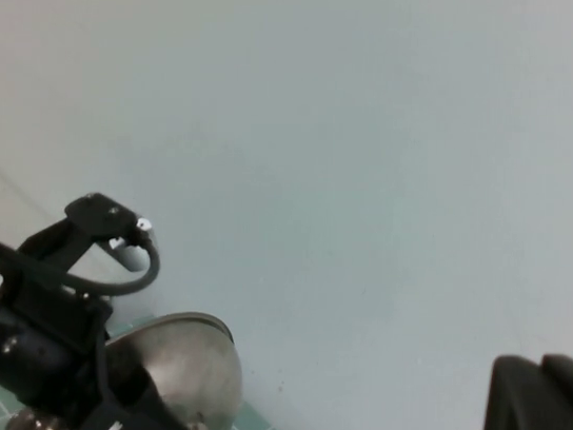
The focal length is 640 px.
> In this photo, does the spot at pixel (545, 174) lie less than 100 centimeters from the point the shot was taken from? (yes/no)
yes
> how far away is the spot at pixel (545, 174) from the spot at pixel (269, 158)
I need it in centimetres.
29.0
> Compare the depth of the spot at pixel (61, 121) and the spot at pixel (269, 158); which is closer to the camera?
spot at pixel (269, 158)
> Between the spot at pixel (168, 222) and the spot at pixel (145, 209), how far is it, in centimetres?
4.1
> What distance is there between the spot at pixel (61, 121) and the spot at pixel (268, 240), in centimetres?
37.0
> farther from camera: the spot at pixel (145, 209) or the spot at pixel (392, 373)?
spot at pixel (145, 209)
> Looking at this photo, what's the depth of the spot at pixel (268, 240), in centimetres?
72.9
